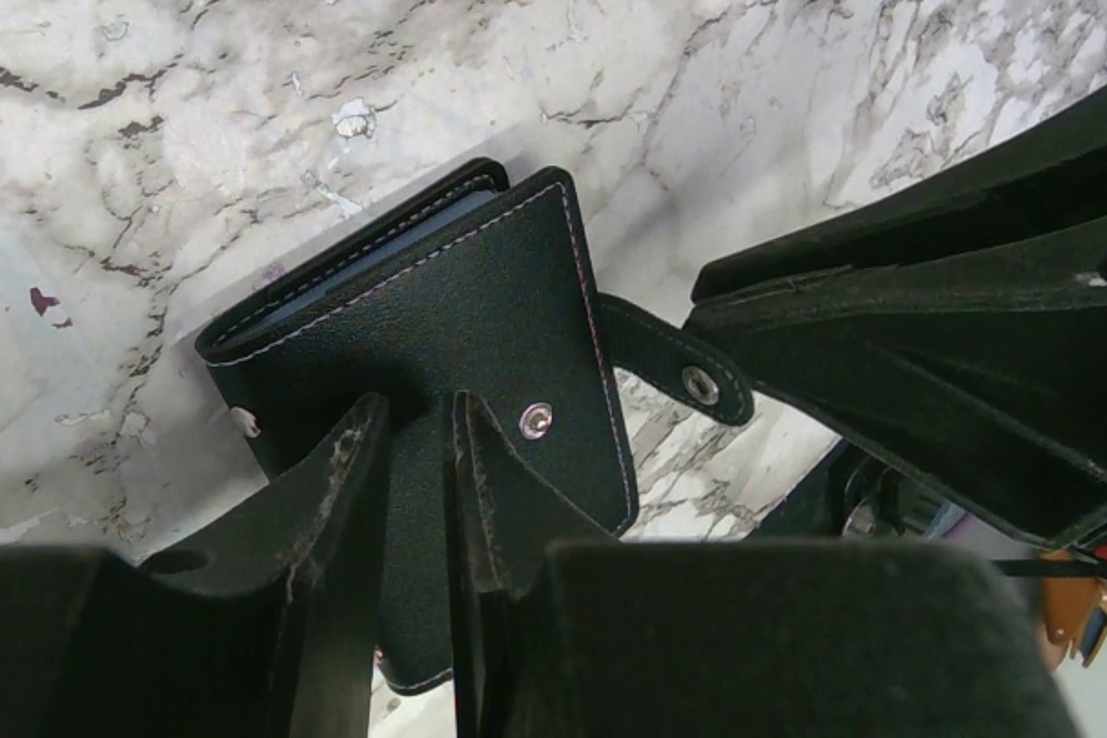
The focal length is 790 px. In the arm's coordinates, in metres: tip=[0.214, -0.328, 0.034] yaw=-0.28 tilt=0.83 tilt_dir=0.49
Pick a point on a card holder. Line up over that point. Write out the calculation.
Card holder: at (448, 305)
Where the gripper would land: (400, 398)
Gap right in the image ≈ 0.012 m
Gap up in the image ≈ 0.017 m
Image right, in the arm's axes = (cos(yaw), sin(yaw)) = (cos(-0.28), sin(-0.28)) = (0.961, -0.276)
Image up, in the arm's axes = (-sin(yaw), cos(yaw)) = (0.276, 0.961)
Move = gap right × image right + gap up × image up = 0.012 × (0.961, -0.276) + 0.017 × (0.276, 0.961) = (0.016, 0.013) m
Goal = tip + move = (0.214, -0.328) + (0.016, 0.013) = (0.230, -0.315) m
Distance to move = √(0.016² + 0.013²) = 0.021 m
Lined up before the move (within 0.02 m)? 0.021 ≥ 0.02, so no
